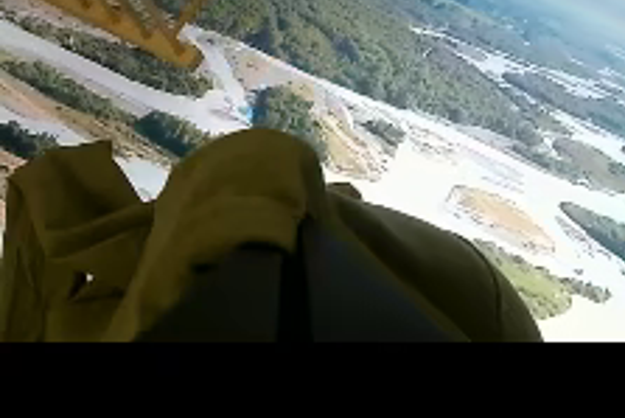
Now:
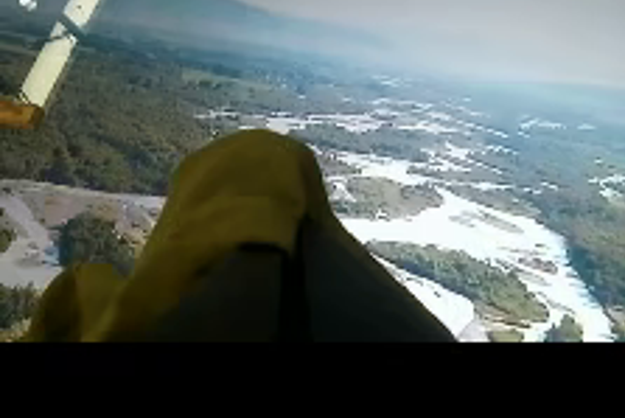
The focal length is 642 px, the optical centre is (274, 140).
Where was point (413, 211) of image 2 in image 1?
[618, 188]
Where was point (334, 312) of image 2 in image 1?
on the gripper
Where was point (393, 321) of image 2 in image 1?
on the gripper
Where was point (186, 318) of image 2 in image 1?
on the gripper
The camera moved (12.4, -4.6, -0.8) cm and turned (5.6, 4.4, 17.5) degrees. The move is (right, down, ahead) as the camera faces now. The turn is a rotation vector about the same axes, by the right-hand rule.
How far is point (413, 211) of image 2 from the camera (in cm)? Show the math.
Match in image 1: (618, 188)
Lens distortion: small
Without the rotation = (618, 188) rotated by (-5.6, -4.4, -17.5) degrees = (567, 152)
Disparity in x = 567 − 413 = 154 px
Pixels from centre = 567 − 274 = 293 px
Depth = (focal length × move right − pixels from centre × move ahead) ÷ disparity = (642 × 12.4 − 293 × (-0.8)) ÷ 154 = (7960.8 − (-234.4)) ÷ 154 = 8195.2 ÷ 154 = 53.2 cm
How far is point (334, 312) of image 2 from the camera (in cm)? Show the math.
Match in image 1: it moves with the camera, so can't triangulate
Depth ≈ 11.1 cm
